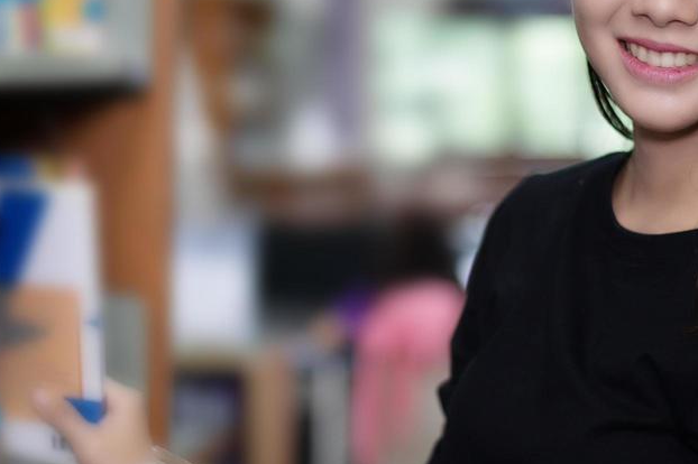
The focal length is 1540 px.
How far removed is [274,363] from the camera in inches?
171

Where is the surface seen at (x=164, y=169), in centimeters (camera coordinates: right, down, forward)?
(-23, -8, 194)

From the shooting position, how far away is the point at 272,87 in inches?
317

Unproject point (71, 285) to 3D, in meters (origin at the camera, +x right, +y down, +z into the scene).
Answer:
(-0.31, 0.06, 1.71)

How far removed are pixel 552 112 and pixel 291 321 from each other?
5990 mm

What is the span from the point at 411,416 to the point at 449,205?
11.4 feet

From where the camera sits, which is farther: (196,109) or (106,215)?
(196,109)

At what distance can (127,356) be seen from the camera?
6.26ft

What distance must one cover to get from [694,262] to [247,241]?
359cm

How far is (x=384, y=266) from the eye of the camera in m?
5.40

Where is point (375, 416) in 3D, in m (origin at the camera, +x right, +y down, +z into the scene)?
(0.07, 0.50, 4.19)

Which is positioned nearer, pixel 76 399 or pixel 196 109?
pixel 76 399

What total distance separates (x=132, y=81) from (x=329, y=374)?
267cm

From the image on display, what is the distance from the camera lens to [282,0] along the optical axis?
8459 millimetres

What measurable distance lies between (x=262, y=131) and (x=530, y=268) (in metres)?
6.85

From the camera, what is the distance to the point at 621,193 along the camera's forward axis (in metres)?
1.13

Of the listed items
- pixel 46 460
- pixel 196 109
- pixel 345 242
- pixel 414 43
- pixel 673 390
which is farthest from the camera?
pixel 414 43

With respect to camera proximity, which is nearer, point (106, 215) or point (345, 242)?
point (106, 215)

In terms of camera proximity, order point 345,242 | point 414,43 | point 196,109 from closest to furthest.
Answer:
point 345,242 < point 196,109 < point 414,43

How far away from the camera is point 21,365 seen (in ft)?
5.28

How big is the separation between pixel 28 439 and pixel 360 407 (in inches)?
105

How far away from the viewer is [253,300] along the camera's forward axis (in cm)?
460

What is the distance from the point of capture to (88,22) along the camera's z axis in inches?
71.7
